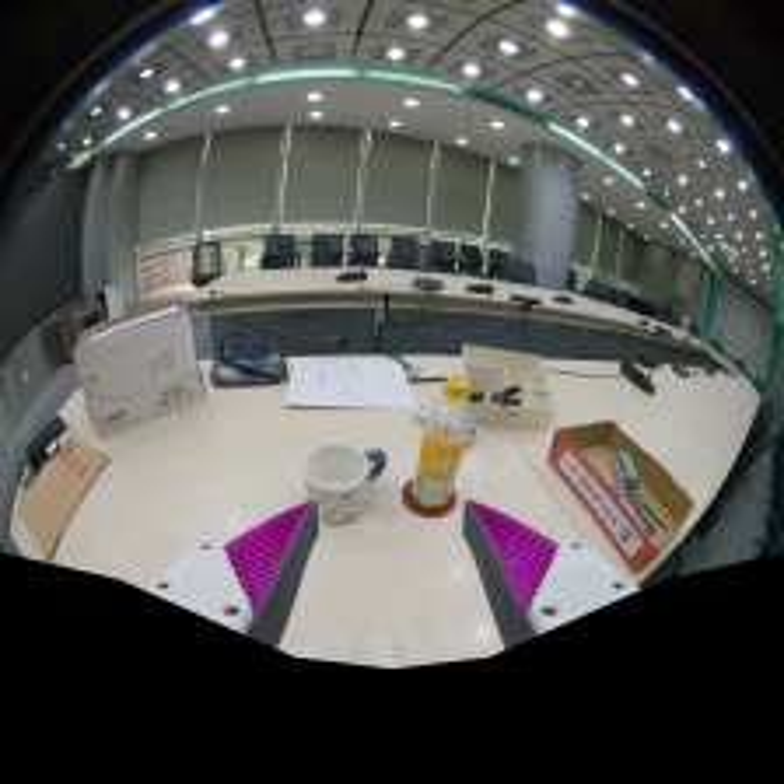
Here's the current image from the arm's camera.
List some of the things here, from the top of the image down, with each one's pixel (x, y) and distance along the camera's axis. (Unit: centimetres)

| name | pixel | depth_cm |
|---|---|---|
| black office chair | [365, 250] | 475.1 |
| black office chair | [281, 250] | 396.5 |
| black office chair | [327, 250] | 431.6 |
| black office chair | [404, 253] | 472.3 |
| black office chair | [442, 253] | 529.4 |
| black office chair | [470, 260] | 566.0 |
| black office chair | [495, 260] | 589.2 |
| black office chair | [208, 264] | 400.1 |
| black office chair | [516, 271] | 335.6 |
| black office chair | [600, 292] | 324.9 |
| beige storage box | [488, 372] | 69.6 |
| white paper sheet | [316, 383] | 73.0 |
| orange juice bottle | [442, 449] | 38.2 |
| red cardboard box | [579, 456] | 48.2 |
| white mug | [341, 477] | 46.6 |

